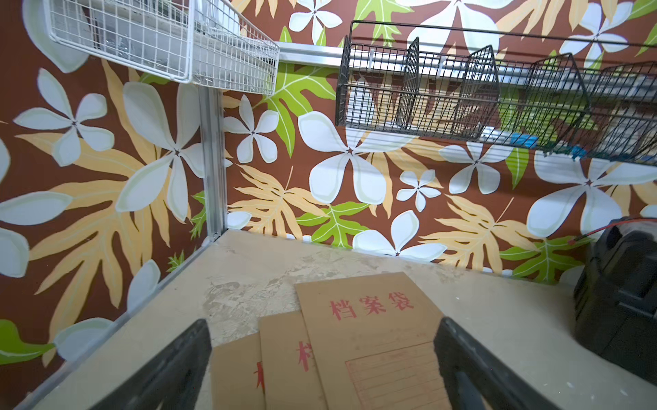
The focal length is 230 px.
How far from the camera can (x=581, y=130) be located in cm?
44.8

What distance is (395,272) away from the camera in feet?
1.61

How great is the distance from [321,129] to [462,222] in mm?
388

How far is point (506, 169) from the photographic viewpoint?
49.5 centimetres

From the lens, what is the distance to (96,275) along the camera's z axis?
0.33 metres

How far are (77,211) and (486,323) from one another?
0.63m

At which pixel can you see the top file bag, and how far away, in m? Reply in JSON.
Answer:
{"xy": [373, 341], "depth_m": 0.336}

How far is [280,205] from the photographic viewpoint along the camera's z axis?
59.3 centimetres

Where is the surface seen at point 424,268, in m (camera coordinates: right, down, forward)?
(0.222, 0.142, 0.522)

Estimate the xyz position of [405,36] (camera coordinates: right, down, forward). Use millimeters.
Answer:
(149, -294, 436)

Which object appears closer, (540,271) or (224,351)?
(224,351)

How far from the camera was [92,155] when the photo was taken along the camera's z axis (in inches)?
12.01

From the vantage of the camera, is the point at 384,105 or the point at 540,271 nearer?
the point at 384,105

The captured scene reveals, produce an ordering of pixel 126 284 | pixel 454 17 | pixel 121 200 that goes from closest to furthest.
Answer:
pixel 121 200 < pixel 126 284 < pixel 454 17

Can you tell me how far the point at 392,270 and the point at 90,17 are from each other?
22.02 inches

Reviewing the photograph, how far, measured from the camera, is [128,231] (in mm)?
374

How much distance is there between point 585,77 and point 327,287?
22.48 inches

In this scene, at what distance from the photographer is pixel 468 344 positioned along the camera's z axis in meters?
0.08
